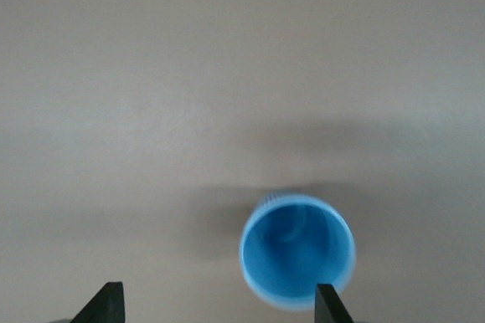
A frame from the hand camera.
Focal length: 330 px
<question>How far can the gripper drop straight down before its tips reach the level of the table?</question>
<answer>About 17.1 centimeters.</answer>
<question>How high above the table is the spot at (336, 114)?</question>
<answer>About 0.0 centimeters.</answer>
